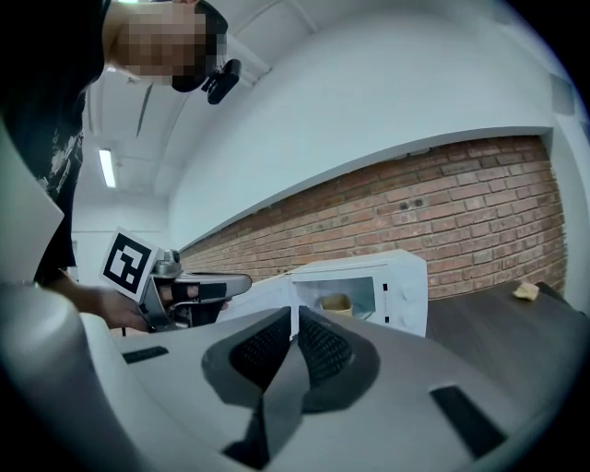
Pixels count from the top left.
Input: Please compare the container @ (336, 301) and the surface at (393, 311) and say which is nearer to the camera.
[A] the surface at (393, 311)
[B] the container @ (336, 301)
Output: [A] the surface at (393, 311)
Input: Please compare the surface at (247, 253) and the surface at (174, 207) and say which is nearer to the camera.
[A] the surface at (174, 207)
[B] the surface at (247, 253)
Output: [B] the surface at (247, 253)
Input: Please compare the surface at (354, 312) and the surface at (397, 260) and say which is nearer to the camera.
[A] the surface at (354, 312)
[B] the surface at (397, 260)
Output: [B] the surface at (397, 260)
